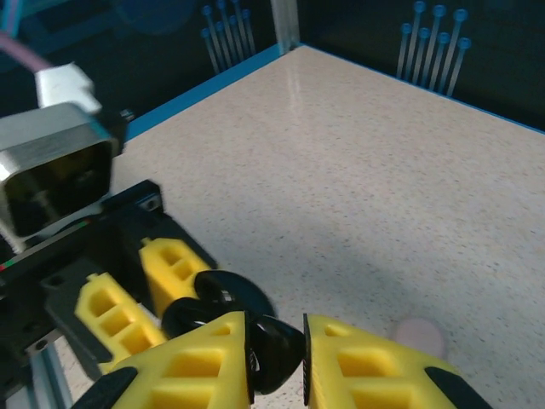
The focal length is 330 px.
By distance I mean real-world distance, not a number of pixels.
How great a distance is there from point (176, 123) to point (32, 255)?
0.565 meters

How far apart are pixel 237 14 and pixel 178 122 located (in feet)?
0.972

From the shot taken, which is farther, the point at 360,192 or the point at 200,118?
the point at 200,118

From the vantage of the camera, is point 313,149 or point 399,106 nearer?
point 313,149

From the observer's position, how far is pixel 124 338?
13.5cm

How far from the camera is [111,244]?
172 millimetres

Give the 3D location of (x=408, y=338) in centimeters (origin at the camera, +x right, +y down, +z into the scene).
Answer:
(13.5, 13.1, 33.2)

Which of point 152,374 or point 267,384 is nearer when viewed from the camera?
point 152,374

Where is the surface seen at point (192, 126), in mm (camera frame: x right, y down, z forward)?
(-158, -159, 653)

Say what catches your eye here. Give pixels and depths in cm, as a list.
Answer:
- pale pink case (417, 329): 33.7 cm

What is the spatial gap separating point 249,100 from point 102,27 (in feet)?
0.962

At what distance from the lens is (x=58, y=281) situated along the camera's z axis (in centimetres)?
14.4

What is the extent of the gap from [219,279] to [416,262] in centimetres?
32.1

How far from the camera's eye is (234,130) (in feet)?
2.044

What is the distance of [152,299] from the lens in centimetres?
17.8

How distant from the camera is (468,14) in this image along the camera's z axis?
1.687 ft

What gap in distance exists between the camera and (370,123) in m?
0.577

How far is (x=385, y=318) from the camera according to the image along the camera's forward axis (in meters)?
0.360
